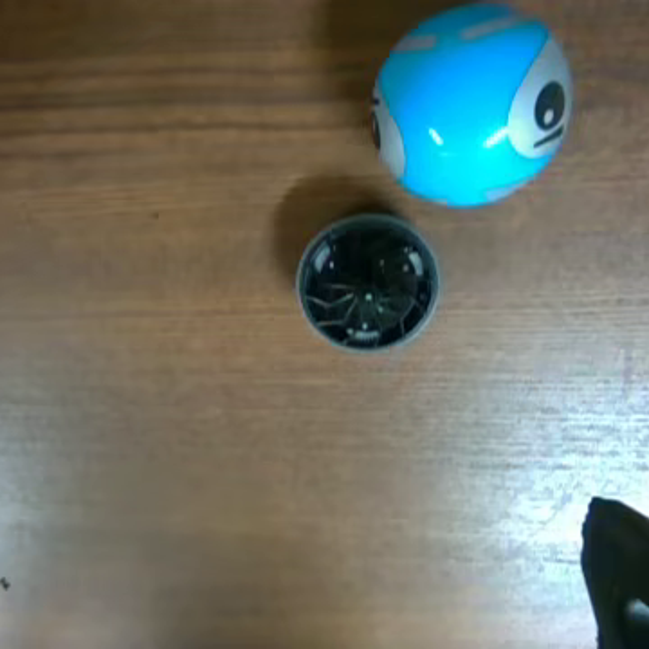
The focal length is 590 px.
In the camera's frame, what displacement brings the blue ball seen at (476,87) to where the black disc seen at (368,271) is? Give left/right, up/down and forward/back. Roughly is fine.

0.02 m to the left / 0.05 m down / 0.05 m forward

From what you can see, is the black disc too wide to fit between fingers opened to 0.1 m?

No

